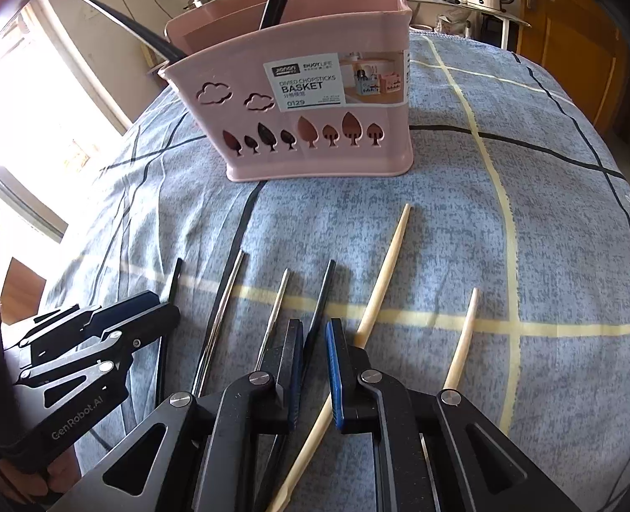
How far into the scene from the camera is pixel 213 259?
0.163m

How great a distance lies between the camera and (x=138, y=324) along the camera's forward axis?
4.61 inches

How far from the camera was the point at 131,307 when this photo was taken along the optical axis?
0.453ft

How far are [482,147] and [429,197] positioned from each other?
0.077m

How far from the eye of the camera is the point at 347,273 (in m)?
0.138

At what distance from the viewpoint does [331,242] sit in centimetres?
14.9

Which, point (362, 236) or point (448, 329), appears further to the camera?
point (362, 236)

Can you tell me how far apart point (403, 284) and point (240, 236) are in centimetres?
10.6

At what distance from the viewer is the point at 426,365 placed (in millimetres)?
107

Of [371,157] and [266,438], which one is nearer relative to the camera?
[266,438]

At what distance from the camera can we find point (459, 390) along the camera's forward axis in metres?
0.096

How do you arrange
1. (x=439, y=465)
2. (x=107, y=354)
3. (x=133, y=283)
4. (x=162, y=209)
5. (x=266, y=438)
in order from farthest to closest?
(x=162, y=209)
(x=133, y=283)
(x=266, y=438)
(x=107, y=354)
(x=439, y=465)

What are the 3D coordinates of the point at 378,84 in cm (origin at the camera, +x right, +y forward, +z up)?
(3.3, 10.9, 8.9)

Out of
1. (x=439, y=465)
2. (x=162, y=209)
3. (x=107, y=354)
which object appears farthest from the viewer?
(x=162, y=209)

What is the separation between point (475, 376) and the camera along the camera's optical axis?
97mm

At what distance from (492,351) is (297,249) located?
123mm

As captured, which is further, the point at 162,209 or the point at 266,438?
the point at 162,209

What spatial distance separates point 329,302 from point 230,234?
8.3cm

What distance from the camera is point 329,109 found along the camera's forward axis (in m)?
0.130

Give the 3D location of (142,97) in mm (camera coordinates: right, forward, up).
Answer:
(-939, 969, 883)

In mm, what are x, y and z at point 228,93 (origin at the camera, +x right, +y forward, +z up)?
(-51, 125, 97)

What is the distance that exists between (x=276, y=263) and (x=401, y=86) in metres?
0.124

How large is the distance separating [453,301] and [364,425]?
0.081 m
